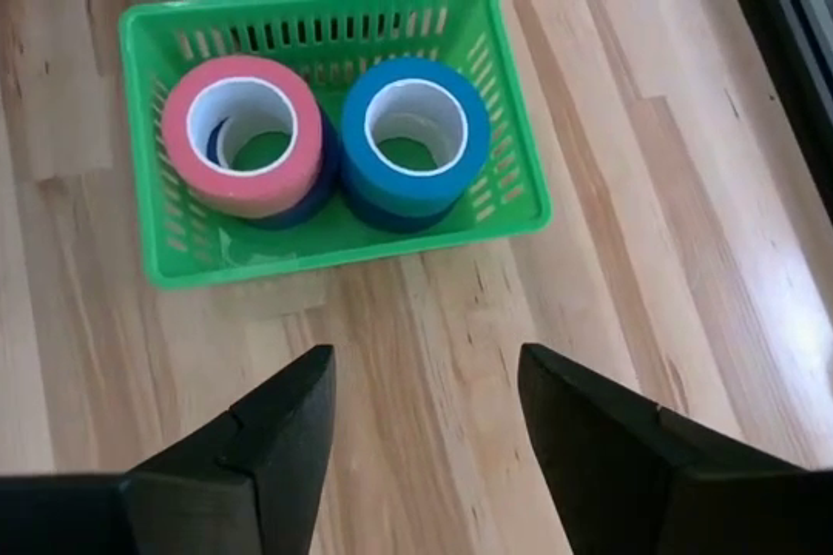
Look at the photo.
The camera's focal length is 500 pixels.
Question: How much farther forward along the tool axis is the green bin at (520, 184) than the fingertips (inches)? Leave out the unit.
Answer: 4.3

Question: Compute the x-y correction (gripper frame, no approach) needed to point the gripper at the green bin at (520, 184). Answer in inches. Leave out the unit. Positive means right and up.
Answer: +1.7, +0.8

